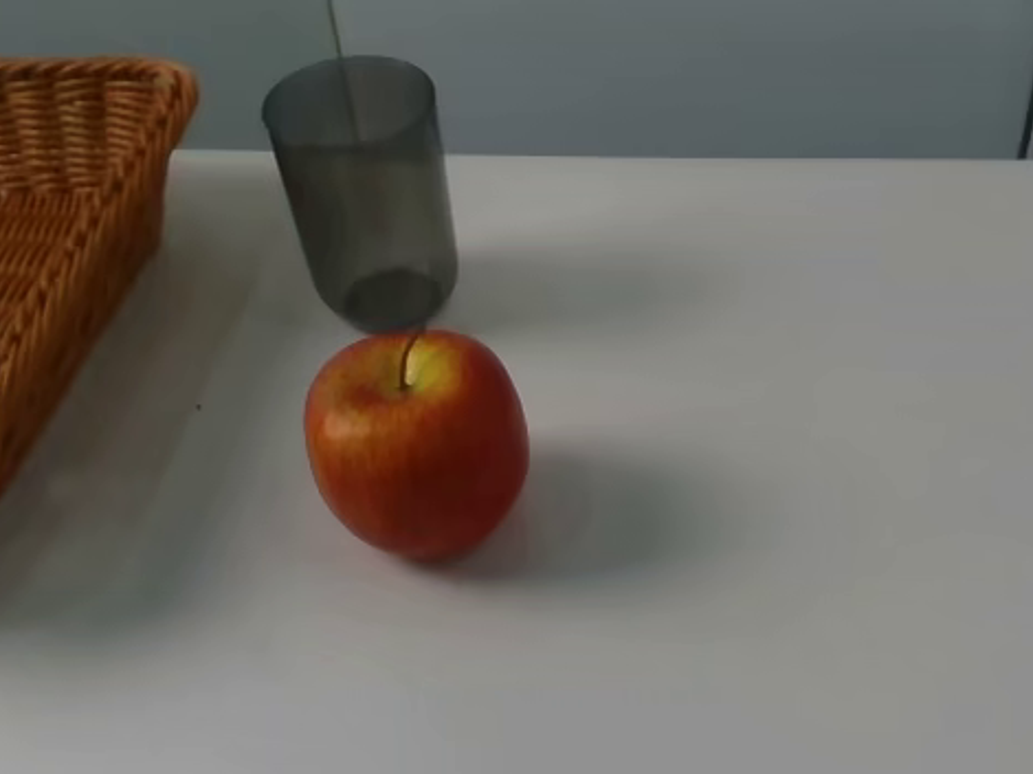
open gripper how much for the red apple (millimeters)? Use a full sentence.
Answer: The span of the red apple from edge to edge is 77 mm.
How far is the red apple at (416, 427) away from the dark translucent cup at (352, 122) (millimeters)? Use a full sentence.
Answer: The estimated distance from the dark translucent cup at (352, 122) to the red apple at (416, 427) is 177 mm.
What's the camera depth reading for the red apple (millimeters)? Use a full sentence.
Answer: The z-distance from the camera to the red apple is 450 mm.
Need depth of the woven brown basket from the camera. In millimeters, please. Use a full sentence.
Answer: The z-distance from the camera to the woven brown basket is 640 mm.
